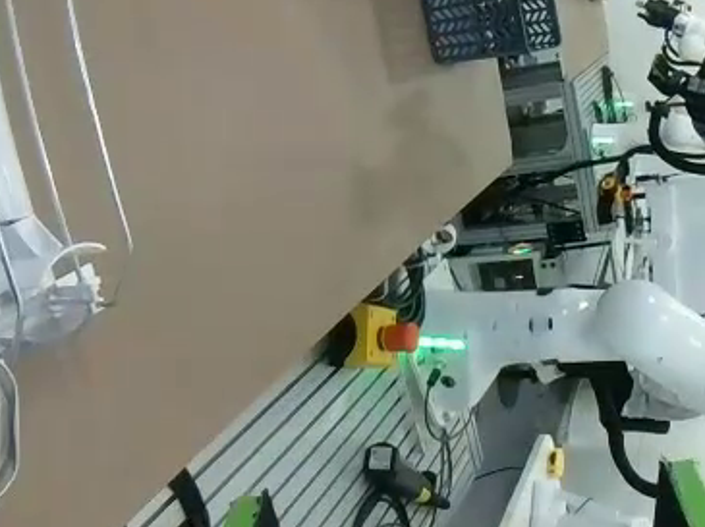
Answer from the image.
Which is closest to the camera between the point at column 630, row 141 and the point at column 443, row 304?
It's the point at column 443, row 304.
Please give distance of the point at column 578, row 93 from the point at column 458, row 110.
It comes to 1943mm.
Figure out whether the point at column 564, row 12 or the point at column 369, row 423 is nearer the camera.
The point at column 369, row 423 is nearer the lens.
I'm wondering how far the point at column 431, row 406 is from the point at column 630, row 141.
About 2155mm.
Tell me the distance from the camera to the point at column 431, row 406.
1063mm or so.
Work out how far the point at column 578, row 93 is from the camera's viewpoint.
Roughly 2674mm from the viewpoint.
